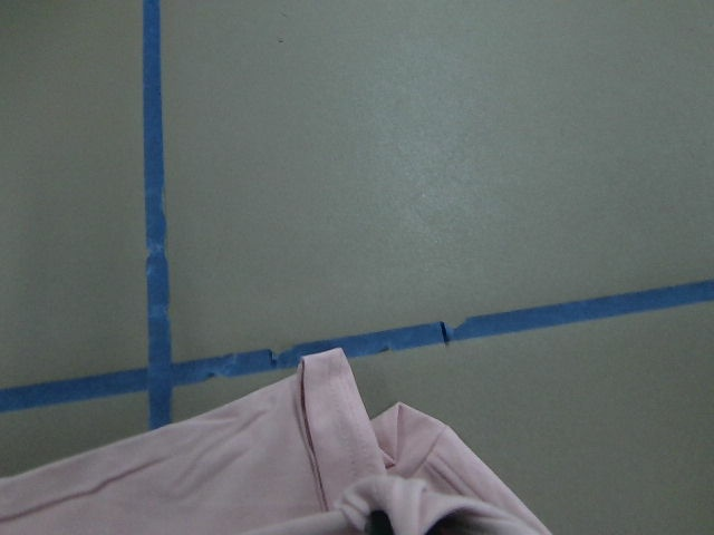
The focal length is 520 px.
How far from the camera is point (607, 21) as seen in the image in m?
0.317

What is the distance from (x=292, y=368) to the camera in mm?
223

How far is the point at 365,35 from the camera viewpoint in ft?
1.002

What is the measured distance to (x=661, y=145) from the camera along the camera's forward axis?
28.0 cm

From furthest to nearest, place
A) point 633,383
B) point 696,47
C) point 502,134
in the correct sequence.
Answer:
point 696,47
point 502,134
point 633,383

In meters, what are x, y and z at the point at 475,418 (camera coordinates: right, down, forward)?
(0.050, 0.065, 0.219)

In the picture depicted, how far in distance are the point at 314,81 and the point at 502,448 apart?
0.212 m

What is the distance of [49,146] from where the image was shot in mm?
266

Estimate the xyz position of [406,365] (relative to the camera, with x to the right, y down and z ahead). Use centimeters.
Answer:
(2.1, 4.3, 22.6)

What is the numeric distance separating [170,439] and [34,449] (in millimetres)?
54

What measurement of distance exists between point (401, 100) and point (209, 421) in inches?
7.57

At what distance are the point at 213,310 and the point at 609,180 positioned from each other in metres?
0.211

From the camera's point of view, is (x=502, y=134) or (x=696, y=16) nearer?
(x=502, y=134)

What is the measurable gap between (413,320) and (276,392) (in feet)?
0.224

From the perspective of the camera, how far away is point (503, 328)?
0.235 meters

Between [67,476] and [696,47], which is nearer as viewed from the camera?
[67,476]

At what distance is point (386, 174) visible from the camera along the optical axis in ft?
0.875

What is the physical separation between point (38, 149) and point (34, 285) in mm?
77

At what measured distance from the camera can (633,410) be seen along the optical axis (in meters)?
0.223

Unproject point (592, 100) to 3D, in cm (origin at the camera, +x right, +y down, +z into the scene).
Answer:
(13.2, -9.3, 29.1)

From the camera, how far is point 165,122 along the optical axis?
0.275 metres

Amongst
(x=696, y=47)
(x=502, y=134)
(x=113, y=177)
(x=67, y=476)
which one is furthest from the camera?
(x=696, y=47)

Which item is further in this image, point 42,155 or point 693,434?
point 42,155
